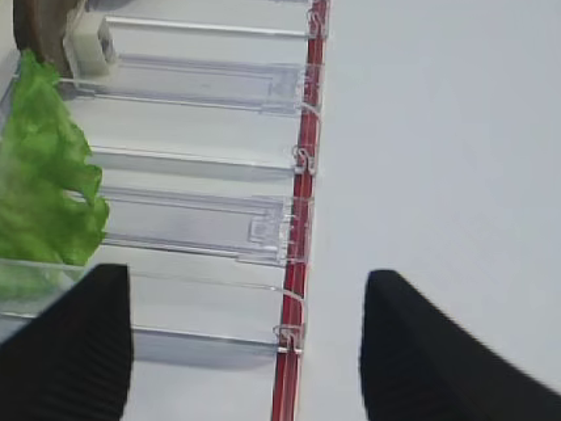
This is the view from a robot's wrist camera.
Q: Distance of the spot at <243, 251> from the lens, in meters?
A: Looks like 0.333 m.
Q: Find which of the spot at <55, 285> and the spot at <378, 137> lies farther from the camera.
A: I think the spot at <378, 137>.
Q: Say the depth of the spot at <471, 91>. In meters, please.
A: Looks like 0.405 m.
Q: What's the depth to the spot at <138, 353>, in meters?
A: It's 0.301 m away.
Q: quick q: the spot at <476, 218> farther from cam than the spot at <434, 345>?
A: yes
